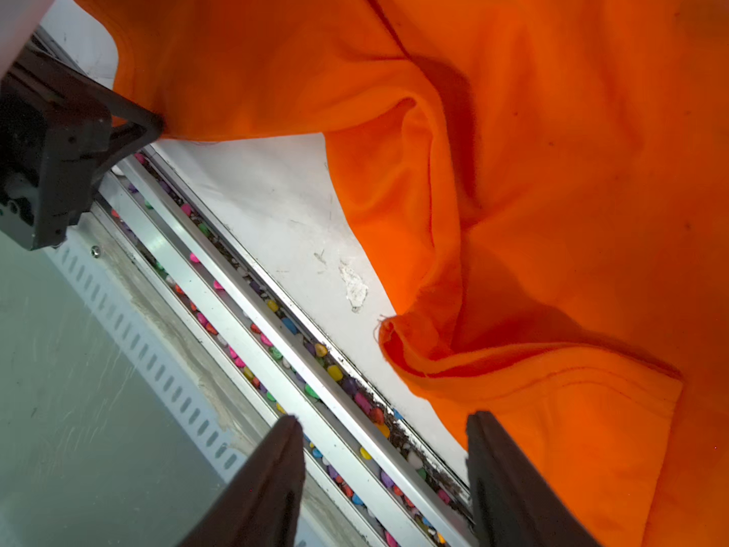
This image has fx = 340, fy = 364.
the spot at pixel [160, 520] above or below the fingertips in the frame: below
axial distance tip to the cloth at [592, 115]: 0.087 m
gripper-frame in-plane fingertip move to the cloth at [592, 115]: 0.087 m to the right and 0.066 m up
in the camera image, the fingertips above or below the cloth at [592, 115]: below
